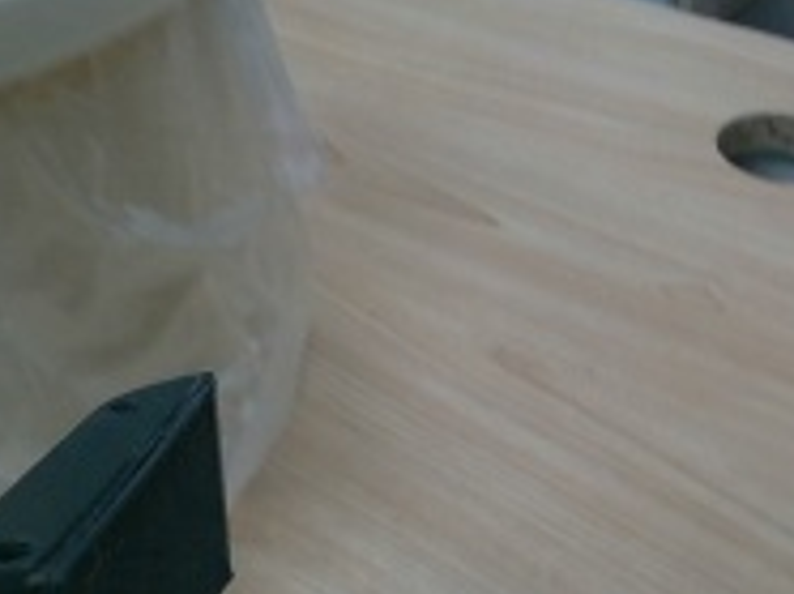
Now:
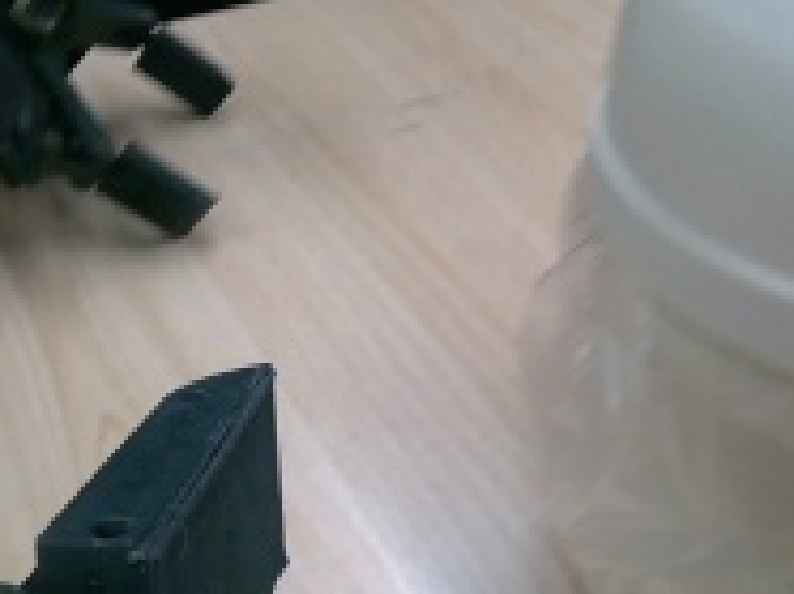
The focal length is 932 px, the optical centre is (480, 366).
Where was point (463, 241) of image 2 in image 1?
out of view
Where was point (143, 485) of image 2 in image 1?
on the gripper
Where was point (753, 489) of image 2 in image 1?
out of view
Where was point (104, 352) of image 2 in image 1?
out of view
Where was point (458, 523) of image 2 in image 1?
out of view
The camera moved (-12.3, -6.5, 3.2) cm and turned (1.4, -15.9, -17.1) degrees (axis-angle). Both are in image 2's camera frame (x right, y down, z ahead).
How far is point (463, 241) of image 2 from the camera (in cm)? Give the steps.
In image 1: out of view, so can't triangulate
Depth: about 37.2 cm
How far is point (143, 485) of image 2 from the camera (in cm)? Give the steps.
In image 1: it moves with the camera, so can't triangulate
Depth: about 7.7 cm
